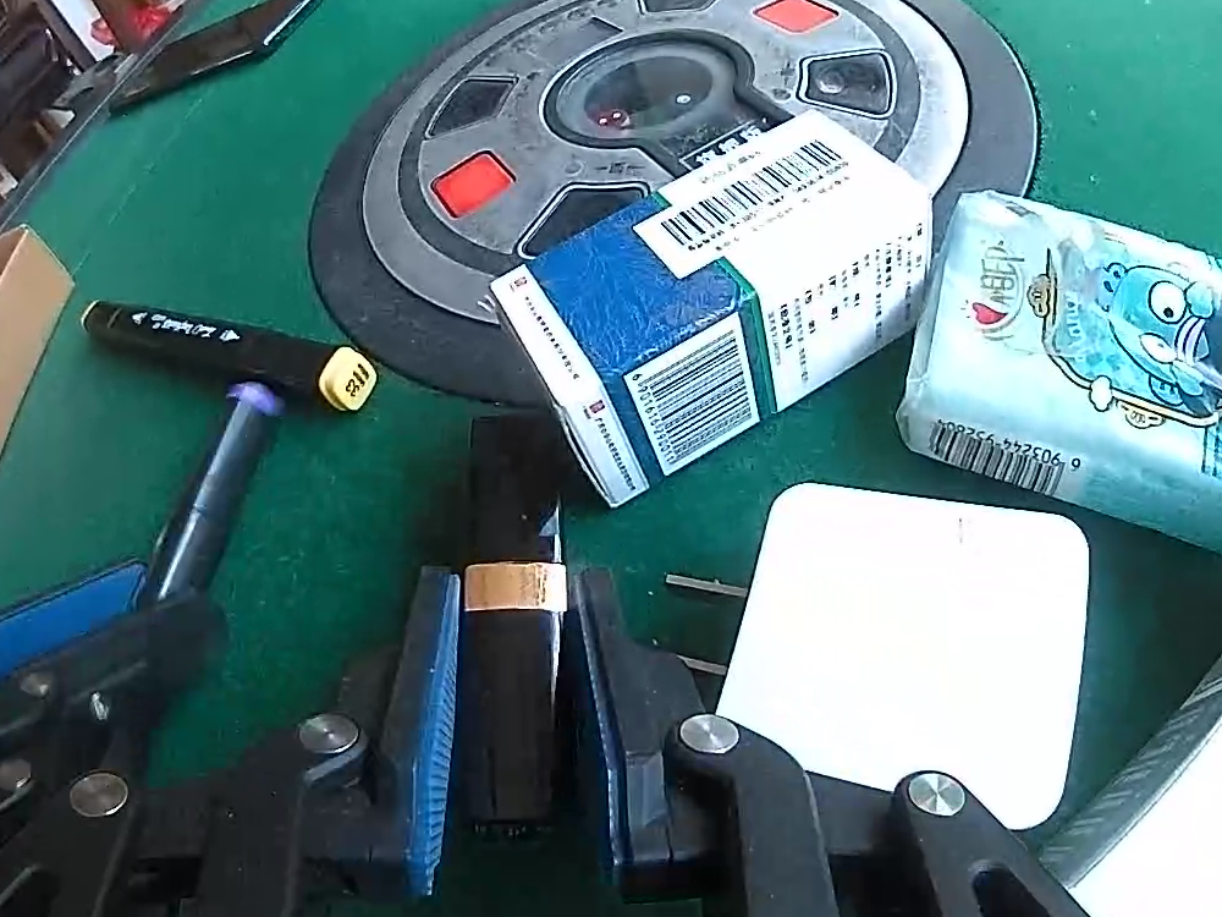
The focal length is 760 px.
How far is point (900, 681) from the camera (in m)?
0.08
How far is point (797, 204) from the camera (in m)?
0.12
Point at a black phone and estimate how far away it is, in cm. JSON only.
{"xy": [245, 36], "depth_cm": 37.2}
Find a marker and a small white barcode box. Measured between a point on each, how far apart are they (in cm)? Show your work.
Marker: pixel (230, 350), depth ≈ 18.9 cm
Small white barcode box: pixel (747, 284), depth ≈ 11.1 cm
Offset across the image ≈ 11.0 cm
Depth offset = 18.9 − 11.1 = 7.8 cm
Straight-line distance = √(offset across the image² + depth offset²) = √(11.0² + 7.8²) = 13.5 cm
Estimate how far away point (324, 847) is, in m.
0.06
